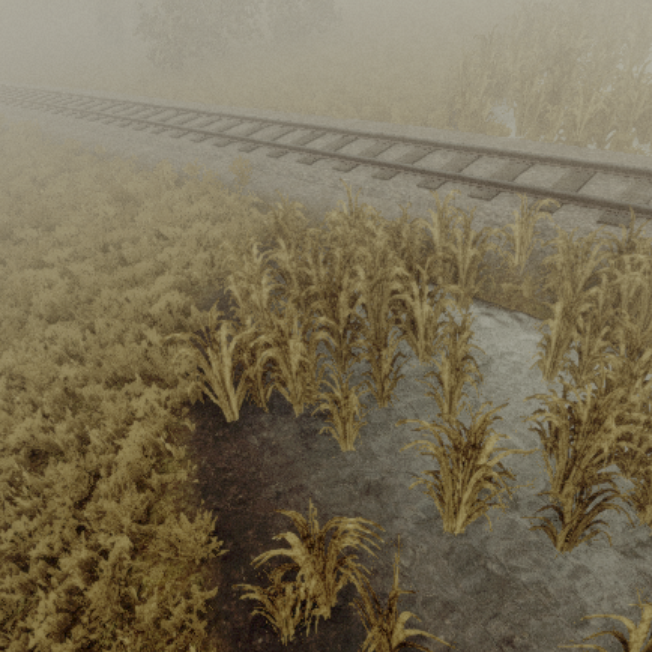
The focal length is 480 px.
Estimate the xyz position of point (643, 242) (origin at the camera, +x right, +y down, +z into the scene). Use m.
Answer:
(4.23, -1.10, 6.75)

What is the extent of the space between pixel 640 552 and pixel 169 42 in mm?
28933

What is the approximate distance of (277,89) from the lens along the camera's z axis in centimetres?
2102

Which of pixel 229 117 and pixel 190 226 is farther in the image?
pixel 229 117

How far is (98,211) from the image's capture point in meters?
12.3

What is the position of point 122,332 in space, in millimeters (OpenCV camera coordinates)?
(-3683, 131, 8446)

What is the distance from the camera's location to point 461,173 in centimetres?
1050

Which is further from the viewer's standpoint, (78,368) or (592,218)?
(592,218)

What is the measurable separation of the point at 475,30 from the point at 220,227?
19.6 meters

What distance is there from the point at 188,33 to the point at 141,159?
47.9ft

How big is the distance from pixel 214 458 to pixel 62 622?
7.98ft

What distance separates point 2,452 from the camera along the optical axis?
20.2 feet

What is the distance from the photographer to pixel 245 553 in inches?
211

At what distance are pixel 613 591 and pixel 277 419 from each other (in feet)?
14.1

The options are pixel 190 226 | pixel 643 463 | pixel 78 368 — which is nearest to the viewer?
pixel 643 463

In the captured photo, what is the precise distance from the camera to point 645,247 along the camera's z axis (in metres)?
6.41

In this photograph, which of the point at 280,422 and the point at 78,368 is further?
the point at 78,368

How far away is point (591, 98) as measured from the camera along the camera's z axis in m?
12.2

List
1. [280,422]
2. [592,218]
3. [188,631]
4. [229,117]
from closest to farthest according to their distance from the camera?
[188,631]
[280,422]
[592,218]
[229,117]

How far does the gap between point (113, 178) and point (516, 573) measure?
1567 cm

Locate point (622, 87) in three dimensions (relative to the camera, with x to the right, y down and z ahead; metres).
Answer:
(8.10, -6.51, 13.97)

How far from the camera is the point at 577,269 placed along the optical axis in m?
7.27

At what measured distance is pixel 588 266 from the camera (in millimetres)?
7211
